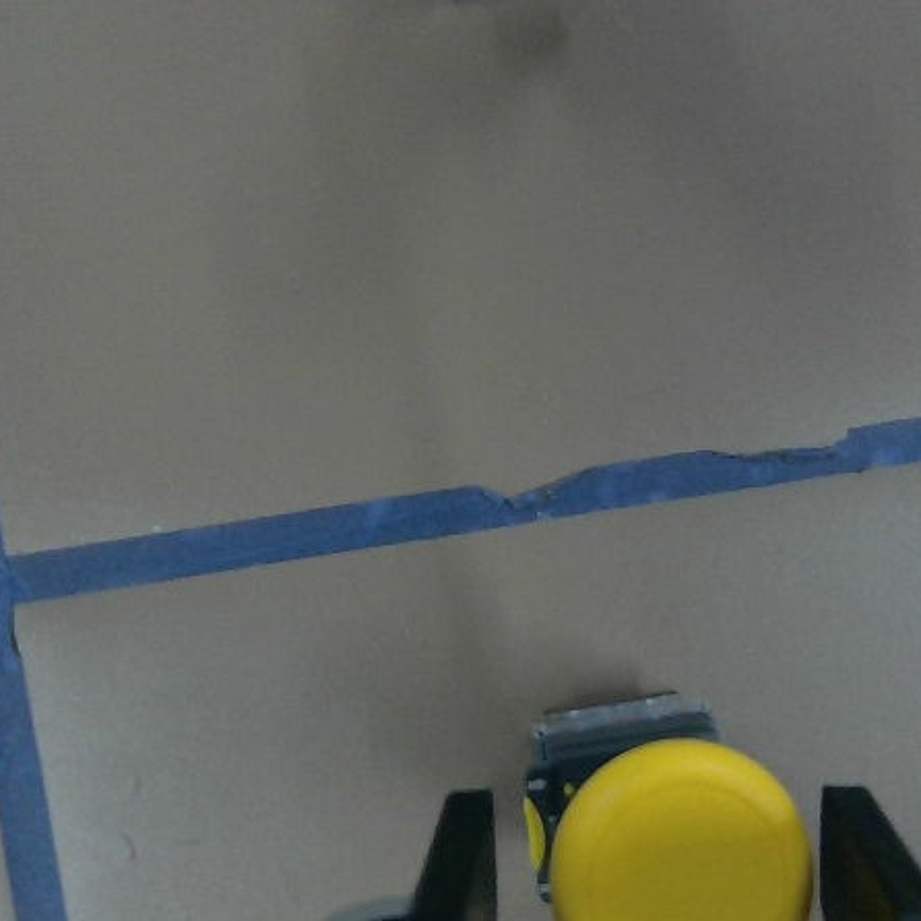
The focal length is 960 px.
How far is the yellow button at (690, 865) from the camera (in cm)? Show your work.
Actual size: about 3.8 cm
Edge pixels: (552, 865), (810, 865)
Apparent size = 810 - 552 = 258 px
Distance from the camera = focal length * actual size / apparent size = 960 * 3.8 / 258 = 14.1 cm
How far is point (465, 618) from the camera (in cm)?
20.7
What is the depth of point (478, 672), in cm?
20.7
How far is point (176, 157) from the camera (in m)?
0.20
